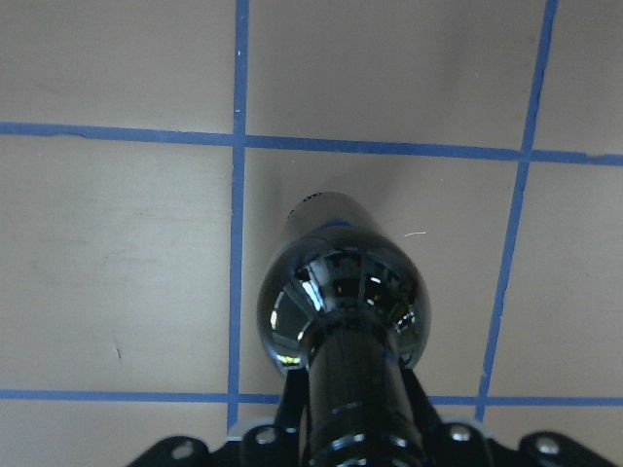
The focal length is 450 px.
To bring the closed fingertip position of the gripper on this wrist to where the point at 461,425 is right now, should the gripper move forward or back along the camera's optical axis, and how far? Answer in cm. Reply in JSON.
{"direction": "back", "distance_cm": 4.5}

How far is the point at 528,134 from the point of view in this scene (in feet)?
1.239

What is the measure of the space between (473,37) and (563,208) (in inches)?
6.59

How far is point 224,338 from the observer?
0.407m

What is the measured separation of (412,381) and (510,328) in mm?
318

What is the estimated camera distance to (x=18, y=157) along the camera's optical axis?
0.358 metres

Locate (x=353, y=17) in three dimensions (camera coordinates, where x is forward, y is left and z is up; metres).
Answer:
(0.347, -0.029, 0.166)

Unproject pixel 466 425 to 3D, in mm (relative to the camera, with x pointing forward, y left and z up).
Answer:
(116, -39, -50)

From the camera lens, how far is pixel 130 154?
36.3 cm

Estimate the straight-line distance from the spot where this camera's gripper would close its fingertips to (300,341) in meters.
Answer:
0.026

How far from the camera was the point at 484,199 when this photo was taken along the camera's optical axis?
38.9 cm

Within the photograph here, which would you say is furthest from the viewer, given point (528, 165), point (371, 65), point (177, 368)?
point (177, 368)

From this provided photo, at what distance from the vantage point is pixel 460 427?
11.4cm

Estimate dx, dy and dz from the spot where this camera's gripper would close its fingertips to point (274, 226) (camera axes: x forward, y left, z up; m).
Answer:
(0.224, 0.048, 0.064)

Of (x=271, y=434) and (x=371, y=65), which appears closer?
(x=271, y=434)

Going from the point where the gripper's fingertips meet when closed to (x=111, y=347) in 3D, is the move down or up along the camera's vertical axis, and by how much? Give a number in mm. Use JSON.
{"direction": "down", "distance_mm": 45}

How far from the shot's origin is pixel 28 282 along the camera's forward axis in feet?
1.260

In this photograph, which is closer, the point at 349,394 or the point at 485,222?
the point at 349,394

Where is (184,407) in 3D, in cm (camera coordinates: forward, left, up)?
(42.2, 12.3, -16.4)

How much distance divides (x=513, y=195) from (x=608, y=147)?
0.090 metres

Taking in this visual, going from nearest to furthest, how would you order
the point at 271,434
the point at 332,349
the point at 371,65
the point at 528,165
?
the point at 271,434 < the point at 332,349 < the point at 371,65 < the point at 528,165

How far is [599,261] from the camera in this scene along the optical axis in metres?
0.410

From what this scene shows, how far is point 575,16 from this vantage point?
0.356m

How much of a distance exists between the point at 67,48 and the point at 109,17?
0.040 metres

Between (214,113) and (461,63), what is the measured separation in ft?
0.661

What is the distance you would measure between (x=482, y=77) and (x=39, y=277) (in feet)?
1.332

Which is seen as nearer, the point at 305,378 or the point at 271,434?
the point at 271,434
